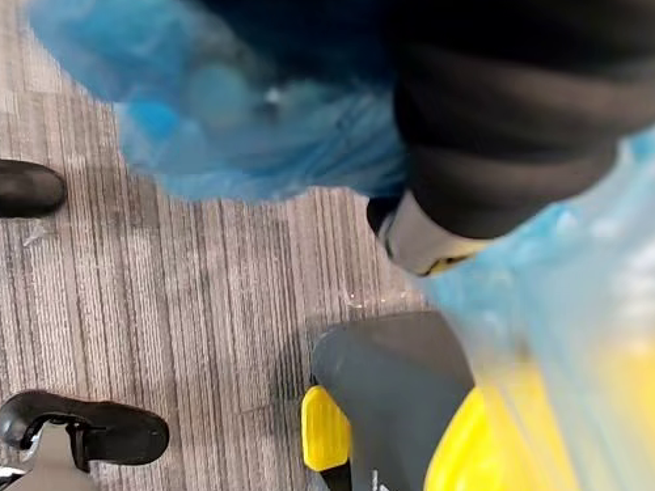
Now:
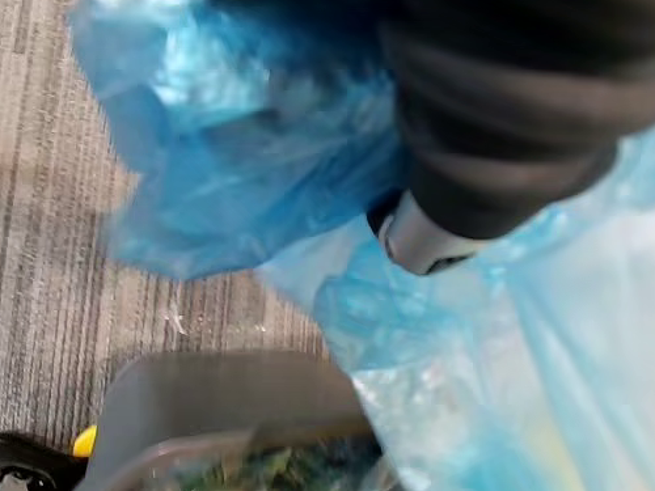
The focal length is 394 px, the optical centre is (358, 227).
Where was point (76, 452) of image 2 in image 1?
[303, 399]
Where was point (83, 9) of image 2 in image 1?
moved
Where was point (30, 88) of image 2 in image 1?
hidden
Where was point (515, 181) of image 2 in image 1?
on the gripper
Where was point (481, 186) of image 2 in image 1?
on the gripper
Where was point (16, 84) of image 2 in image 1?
hidden
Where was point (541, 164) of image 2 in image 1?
on the gripper
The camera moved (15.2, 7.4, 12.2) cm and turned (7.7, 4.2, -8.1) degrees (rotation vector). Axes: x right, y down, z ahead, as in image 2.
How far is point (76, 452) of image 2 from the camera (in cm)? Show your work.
Match in image 1: (303, 399)
Lens distortion: small
Without the rotation = (303, 399) rotated by (-7.7, -4.2, 8.1) degrees = (238, 457)
Shift in x = 238 - 76 = 162 px
Pixels from centre = 238 - 358 = -120 px
Depth = (focal length * move right - pixels from centre * move ahead) / shift = (394 * 15.2 - (-120) * 12.2) / 162 = (5988.8 - (-1464)) / 162 = 7452.8 / 162 = 46.0 cm
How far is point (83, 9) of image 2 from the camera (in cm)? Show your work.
Match in image 1: it moved, so can't triangulate
Depth by eye ≈ 7.9 cm
